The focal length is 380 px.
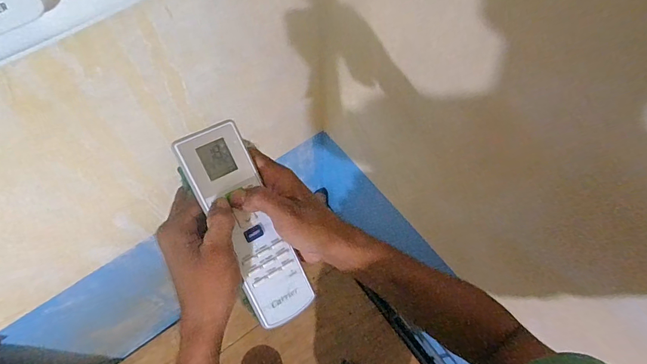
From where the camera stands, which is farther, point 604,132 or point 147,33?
point 147,33

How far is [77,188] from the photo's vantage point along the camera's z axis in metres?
0.714

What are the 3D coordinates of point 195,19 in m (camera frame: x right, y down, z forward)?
(-0.204, -0.259, 0.597)

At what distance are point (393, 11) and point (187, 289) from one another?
50.8cm

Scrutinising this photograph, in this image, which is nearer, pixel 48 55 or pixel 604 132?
pixel 604 132

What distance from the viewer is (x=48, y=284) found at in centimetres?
86.7

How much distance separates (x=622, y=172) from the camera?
0.429 m

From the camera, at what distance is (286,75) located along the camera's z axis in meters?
0.823

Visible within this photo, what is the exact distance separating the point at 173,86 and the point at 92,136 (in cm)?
15.9

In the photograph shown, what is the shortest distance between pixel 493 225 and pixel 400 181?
0.250 meters

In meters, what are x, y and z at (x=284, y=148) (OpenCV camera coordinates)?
(-0.105, -0.090, 1.005)

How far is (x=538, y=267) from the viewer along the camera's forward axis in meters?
0.645

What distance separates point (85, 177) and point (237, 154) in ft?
1.691

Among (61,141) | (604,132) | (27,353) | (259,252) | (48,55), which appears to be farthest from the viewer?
(27,353)

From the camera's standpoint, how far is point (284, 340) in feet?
4.835

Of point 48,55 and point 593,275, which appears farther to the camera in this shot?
point 593,275

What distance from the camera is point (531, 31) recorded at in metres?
0.435

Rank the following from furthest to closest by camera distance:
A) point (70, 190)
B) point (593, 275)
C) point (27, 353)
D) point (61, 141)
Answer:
point (27, 353) > point (70, 190) > point (61, 141) > point (593, 275)

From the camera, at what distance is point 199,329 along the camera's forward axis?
30.6 cm

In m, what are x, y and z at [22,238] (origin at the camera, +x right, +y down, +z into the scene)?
(-0.583, 0.110, 0.727)

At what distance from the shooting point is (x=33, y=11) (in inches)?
13.98

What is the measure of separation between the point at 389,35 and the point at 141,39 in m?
0.389

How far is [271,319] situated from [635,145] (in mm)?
412
